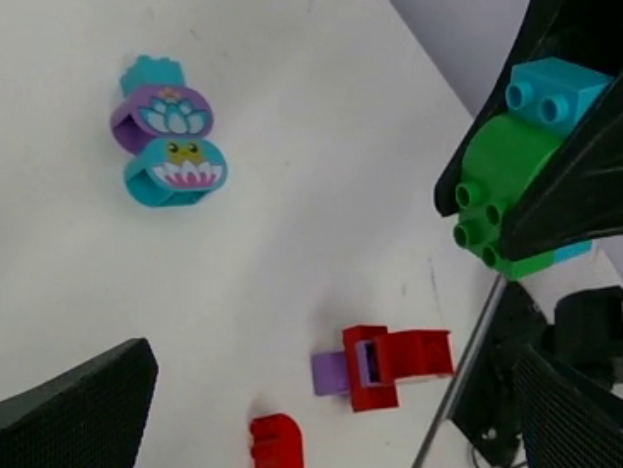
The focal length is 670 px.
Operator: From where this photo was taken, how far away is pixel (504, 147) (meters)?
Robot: ~0.216 meters.
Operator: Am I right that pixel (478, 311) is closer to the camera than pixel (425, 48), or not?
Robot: Yep.
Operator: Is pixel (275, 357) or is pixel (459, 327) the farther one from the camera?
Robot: Pixel (459, 327).
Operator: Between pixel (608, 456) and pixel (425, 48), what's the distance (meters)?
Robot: ~0.744 meters.
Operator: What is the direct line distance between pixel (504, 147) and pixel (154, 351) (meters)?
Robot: ~0.286 meters.
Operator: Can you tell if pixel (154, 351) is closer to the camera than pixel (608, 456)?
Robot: Nope.
